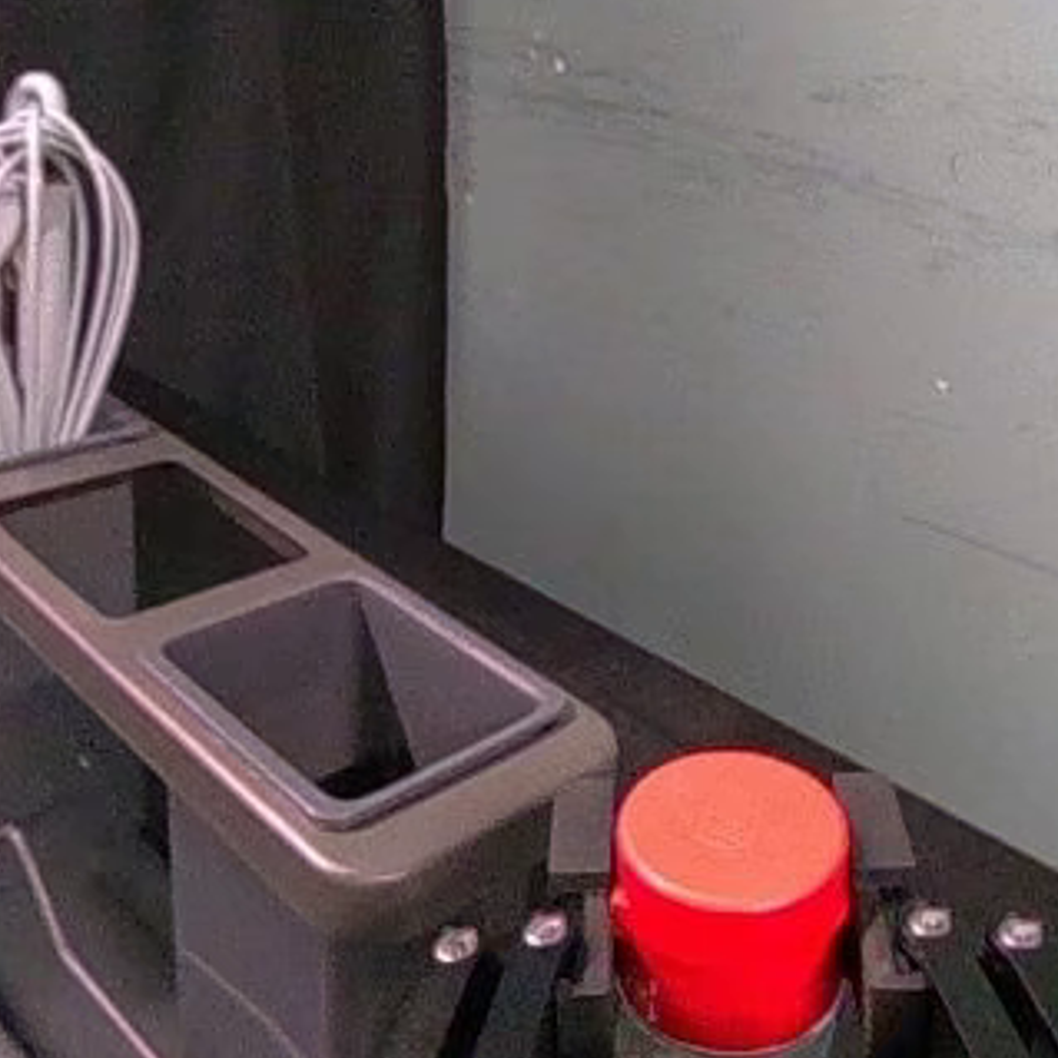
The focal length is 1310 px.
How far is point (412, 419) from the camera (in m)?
1.035
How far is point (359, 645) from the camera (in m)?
0.270
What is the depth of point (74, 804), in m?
0.348
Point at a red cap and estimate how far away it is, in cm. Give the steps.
Position in the image: (727, 900)
Opposite edges: (611, 902), (854, 902)
Span in pixels = 854 − 611 = 243 px
Real span ≈ 2.5 cm
Distance = focal length × real span / span in pixels = 1310 × 2.5 / 243 = 13.5 cm
